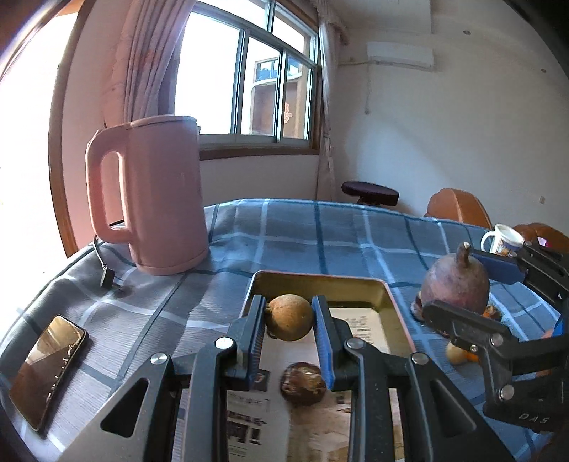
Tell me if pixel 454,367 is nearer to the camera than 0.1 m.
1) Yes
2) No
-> 2) No
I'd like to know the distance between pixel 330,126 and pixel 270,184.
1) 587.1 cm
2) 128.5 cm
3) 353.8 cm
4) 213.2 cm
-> 2) 128.5 cm
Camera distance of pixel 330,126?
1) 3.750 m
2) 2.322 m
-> 2) 2.322 m
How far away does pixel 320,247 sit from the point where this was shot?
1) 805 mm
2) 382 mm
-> 2) 382 mm
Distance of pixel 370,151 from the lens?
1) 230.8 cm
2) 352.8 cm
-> 1) 230.8 cm
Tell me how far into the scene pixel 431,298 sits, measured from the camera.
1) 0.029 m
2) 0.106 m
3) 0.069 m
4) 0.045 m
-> 2) 0.106 m
